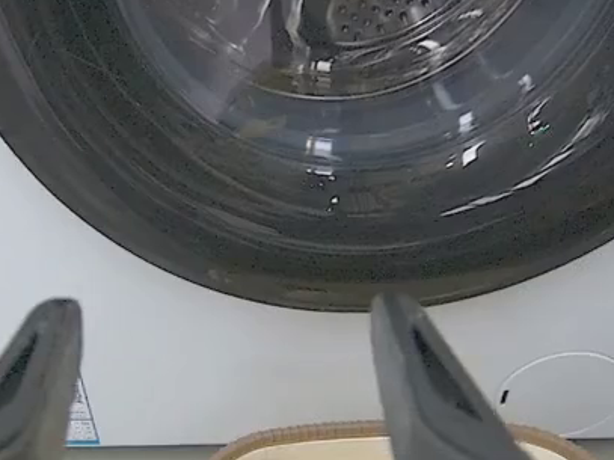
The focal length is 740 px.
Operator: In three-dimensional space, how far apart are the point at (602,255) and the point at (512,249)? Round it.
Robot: 11 centimetres
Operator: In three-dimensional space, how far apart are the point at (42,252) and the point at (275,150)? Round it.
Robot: 19 centimetres
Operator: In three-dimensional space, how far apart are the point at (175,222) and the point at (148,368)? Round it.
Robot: 18 centimetres
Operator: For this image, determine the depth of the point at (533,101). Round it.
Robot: 48 centimetres
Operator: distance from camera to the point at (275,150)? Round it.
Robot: 52 centimetres
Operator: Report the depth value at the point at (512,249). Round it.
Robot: 50 centimetres
